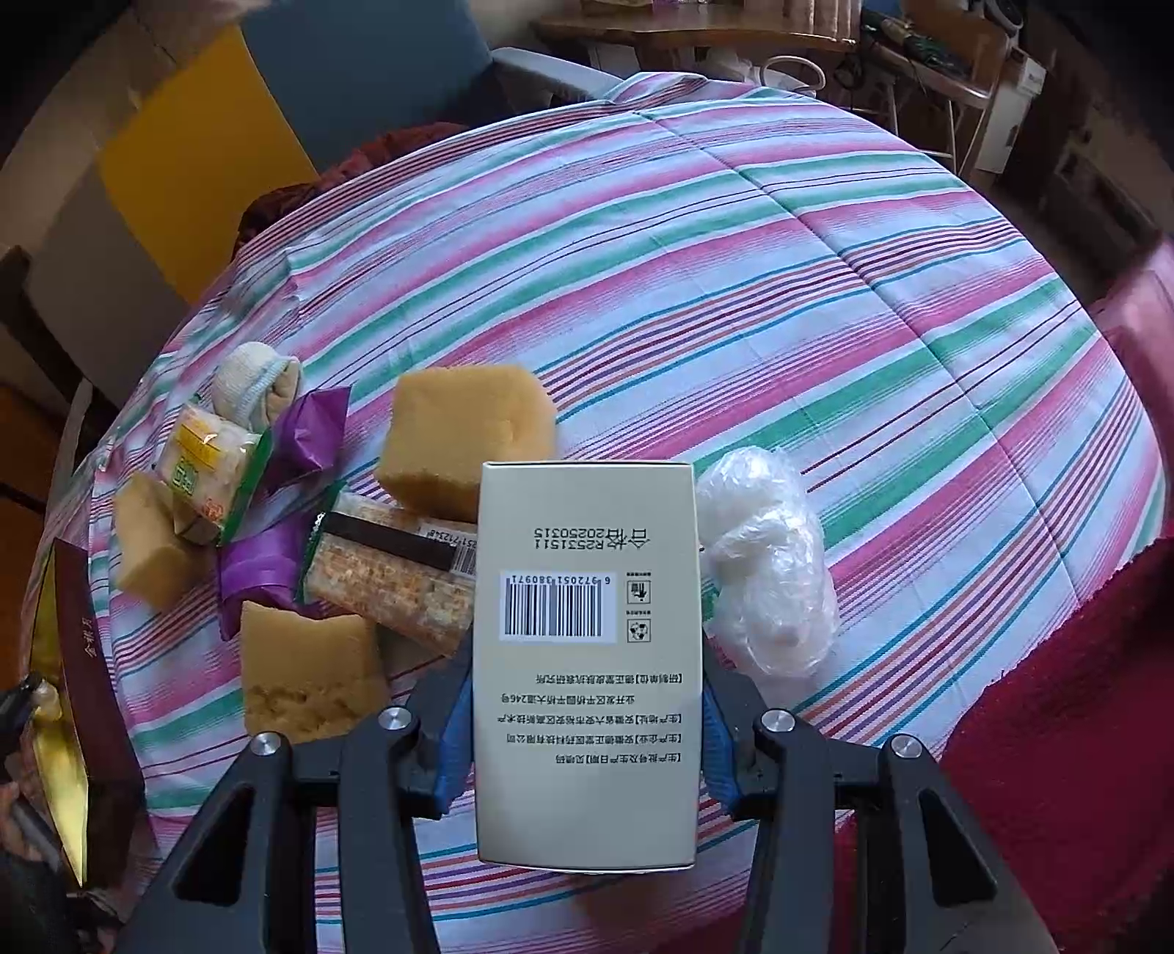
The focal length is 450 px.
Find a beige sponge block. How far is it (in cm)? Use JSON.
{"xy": [454, 419], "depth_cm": 16.3}
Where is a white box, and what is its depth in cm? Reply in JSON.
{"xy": [588, 581], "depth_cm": 10.0}
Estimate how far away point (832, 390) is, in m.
0.177
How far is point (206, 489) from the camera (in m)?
0.167
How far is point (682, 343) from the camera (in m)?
0.197
